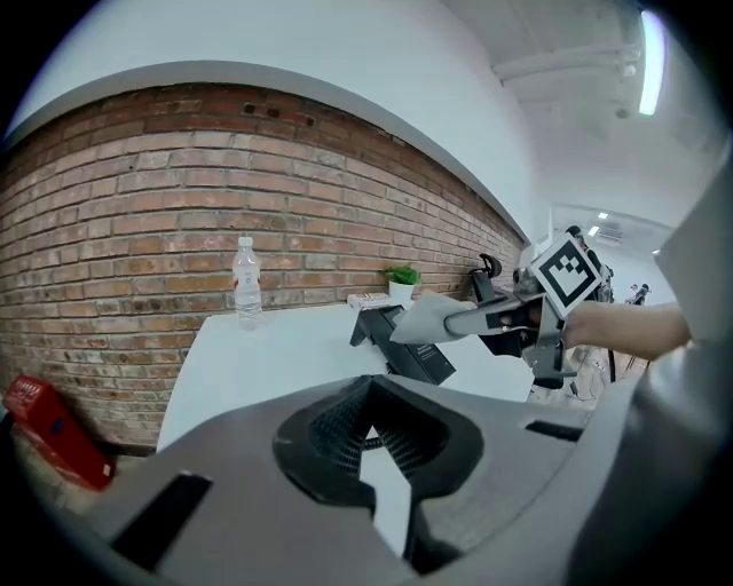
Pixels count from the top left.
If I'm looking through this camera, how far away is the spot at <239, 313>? 36.3 centimeters.
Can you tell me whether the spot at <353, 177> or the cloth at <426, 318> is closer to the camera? The cloth at <426, 318>.
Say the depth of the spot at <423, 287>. 91.1 centimeters.
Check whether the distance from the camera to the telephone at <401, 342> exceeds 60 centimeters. No.
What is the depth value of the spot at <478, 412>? 5.7 centimeters.
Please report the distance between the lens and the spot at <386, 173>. 61.0 centimeters.
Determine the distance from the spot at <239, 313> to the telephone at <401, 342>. 37.8 centimeters.
